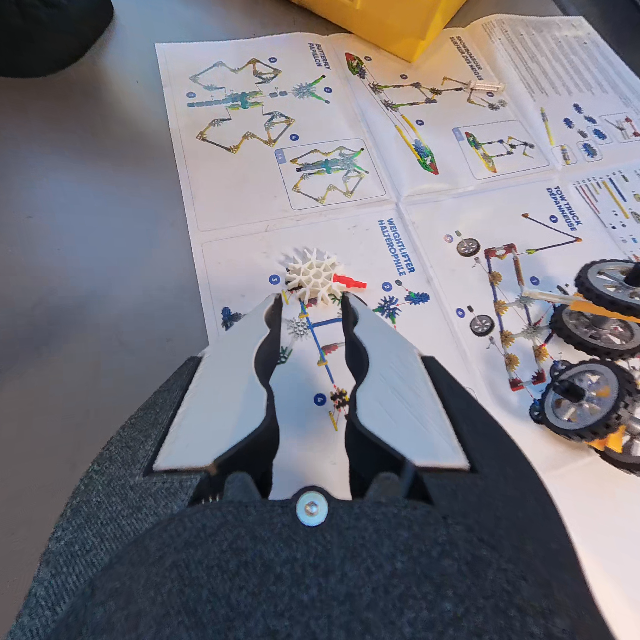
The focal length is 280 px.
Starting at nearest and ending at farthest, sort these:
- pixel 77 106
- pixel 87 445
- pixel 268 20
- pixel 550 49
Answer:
pixel 87 445, pixel 77 106, pixel 268 20, pixel 550 49

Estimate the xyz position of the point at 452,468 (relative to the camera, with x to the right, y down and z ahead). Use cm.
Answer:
(2.9, 3.3, 6.2)

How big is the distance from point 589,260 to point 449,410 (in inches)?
8.54

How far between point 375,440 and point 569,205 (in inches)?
10.39

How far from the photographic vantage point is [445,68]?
26.4 cm

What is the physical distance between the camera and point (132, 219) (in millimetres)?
180

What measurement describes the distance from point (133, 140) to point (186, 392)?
212mm

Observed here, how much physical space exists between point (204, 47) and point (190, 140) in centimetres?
10.3

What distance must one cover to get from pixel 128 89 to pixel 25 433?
24.2cm

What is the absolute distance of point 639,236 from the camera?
0.727ft

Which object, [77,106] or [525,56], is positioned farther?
[525,56]

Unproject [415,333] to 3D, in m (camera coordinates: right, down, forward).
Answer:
(0.059, 0.009, 0.176)

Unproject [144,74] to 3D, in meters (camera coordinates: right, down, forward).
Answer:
(-0.136, -0.190, 0.222)

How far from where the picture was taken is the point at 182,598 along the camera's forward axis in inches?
1.58

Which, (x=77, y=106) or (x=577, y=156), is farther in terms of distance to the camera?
(x=577, y=156)

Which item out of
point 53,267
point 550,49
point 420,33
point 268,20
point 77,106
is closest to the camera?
point 53,267

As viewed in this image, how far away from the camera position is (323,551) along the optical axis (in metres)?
0.046

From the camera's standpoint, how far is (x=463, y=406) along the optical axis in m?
0.077

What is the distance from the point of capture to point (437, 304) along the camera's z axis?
184mm

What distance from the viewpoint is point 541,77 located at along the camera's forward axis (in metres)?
0.270

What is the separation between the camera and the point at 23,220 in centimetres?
17.1

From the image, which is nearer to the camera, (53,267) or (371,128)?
(53,267)

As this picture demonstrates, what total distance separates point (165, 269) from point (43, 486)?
12.1 centimetres
